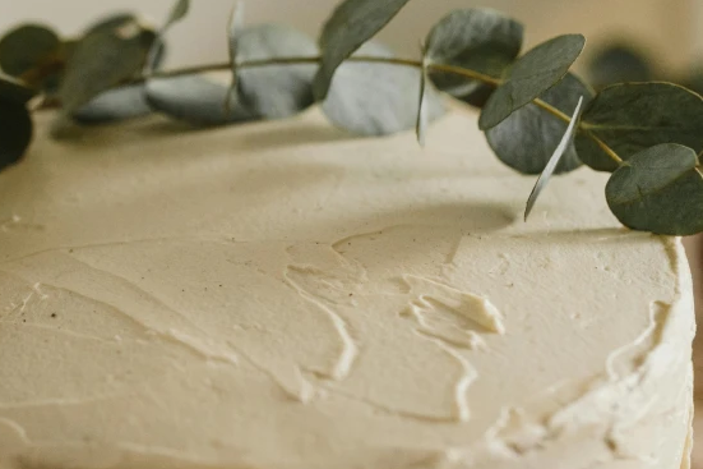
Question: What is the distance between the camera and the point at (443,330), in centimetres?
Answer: 30.7

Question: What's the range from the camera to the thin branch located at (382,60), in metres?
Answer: 0.382

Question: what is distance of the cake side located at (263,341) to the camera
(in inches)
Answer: 12.0

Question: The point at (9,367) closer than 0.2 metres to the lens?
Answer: no

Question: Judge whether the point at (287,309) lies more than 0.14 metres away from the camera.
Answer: yes

